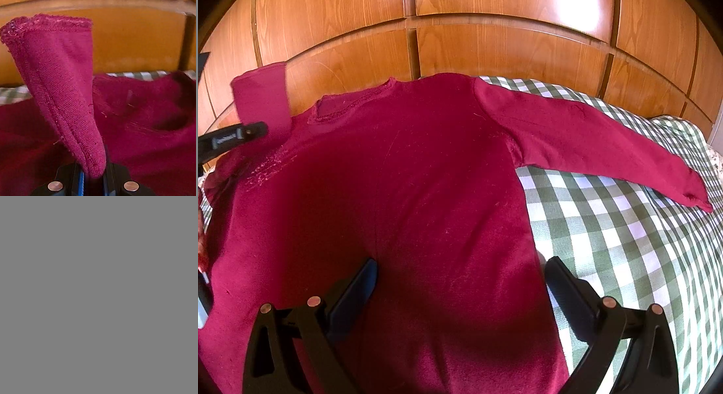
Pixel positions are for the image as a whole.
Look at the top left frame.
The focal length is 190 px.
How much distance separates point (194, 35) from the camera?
28.5 centimetres

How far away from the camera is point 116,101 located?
0.757 feet

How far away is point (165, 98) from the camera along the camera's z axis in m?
0.235

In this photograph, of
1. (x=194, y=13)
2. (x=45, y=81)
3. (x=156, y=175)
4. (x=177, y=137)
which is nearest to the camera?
(x=45, y=81)

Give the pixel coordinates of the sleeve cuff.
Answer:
(60, 72)

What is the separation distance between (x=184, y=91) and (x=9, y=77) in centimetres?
29.9

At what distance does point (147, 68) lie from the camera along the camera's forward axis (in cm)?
32.1

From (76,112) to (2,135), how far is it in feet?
0.486

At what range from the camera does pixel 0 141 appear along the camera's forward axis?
17.8 centimetres

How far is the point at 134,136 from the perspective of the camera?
18.6 centimetres

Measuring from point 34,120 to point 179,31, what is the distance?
0.864ft

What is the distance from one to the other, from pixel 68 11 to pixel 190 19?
0.204m

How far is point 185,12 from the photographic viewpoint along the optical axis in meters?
0.264

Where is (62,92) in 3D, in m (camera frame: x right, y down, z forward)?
(-0.014, -0.002, 0.073)

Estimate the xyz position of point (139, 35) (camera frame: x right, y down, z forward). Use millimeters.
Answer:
(68, -102, 289)

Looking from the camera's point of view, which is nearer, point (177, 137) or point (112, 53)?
point (177, 137)

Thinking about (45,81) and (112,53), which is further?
(112,53)

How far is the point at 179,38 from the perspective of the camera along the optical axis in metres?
0.289
